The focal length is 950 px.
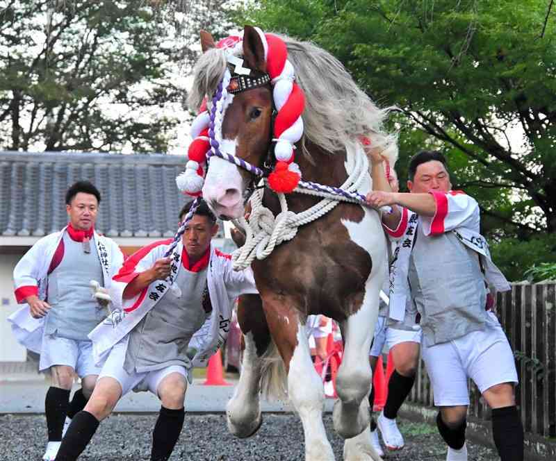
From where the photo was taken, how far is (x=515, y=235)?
9680mm

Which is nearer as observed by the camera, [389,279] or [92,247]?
[389,279]

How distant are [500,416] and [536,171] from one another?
467 cm

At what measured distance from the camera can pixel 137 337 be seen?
554 cm

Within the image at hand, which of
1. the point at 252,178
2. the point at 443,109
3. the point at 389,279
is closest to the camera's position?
the point at 252,178

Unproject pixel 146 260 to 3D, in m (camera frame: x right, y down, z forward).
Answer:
(-0.78, 0.18, 5.68)

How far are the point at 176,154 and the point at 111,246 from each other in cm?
1589

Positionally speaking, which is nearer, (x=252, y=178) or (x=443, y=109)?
(x=252, y=178)

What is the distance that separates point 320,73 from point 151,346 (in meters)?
1.85

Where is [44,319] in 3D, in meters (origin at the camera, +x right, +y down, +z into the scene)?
(-1.78, 0.68, 7.26)

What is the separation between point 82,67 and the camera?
25047 millimetres

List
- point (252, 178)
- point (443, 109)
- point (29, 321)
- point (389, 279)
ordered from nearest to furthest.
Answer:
point (252, 178), point (389, 279), point (29, 321), point (443, 109)

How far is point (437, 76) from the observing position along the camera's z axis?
8633mm

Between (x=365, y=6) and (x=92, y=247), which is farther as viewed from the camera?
(x=365, y=6)

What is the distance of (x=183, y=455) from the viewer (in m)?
7.15

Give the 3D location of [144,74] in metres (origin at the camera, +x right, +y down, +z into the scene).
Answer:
(-3.54, -4.15, 25.31)

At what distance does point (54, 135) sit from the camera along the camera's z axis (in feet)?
83.9

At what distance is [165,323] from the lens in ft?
18.3

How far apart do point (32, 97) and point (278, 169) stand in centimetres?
2148

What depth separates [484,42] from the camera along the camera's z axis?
8734 mm

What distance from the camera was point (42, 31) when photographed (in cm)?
2438

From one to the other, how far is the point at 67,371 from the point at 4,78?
1837 centimetres

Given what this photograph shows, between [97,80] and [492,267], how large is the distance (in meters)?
21.1
